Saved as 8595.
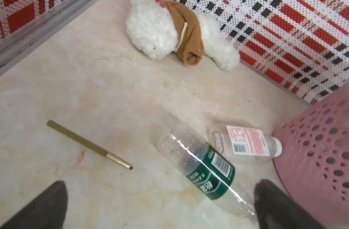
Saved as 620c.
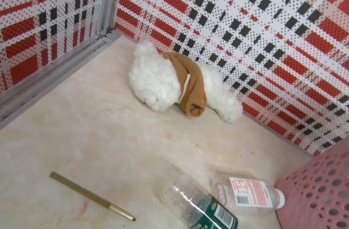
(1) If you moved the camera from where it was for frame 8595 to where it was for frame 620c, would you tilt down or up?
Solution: up
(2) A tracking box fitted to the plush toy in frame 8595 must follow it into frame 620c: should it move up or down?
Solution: down
